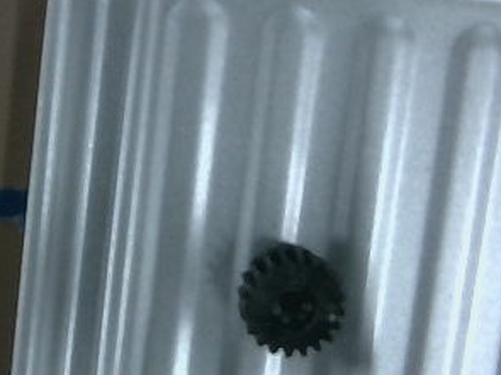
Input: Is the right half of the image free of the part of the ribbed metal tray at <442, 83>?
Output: no
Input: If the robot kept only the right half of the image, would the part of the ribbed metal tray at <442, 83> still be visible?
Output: yes
